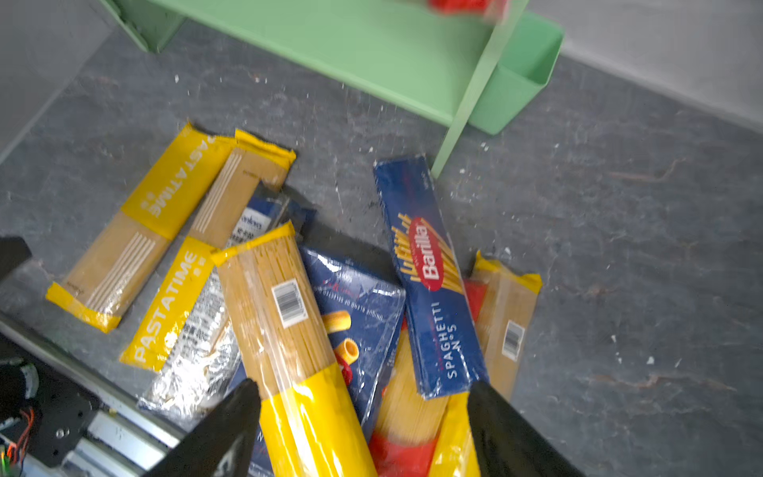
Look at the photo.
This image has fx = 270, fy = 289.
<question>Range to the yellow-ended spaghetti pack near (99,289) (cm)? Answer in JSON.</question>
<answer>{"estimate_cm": 32.2}</answer>
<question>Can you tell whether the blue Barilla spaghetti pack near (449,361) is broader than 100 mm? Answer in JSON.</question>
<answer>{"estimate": false}</answer>
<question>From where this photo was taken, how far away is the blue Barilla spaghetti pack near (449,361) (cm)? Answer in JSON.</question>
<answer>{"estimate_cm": 26.5}</answer>
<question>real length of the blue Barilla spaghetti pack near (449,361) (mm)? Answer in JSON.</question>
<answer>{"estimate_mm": 262}</answer>
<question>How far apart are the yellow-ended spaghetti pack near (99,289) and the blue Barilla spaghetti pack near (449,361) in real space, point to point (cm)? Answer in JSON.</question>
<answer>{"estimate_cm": 41.3}</answer>
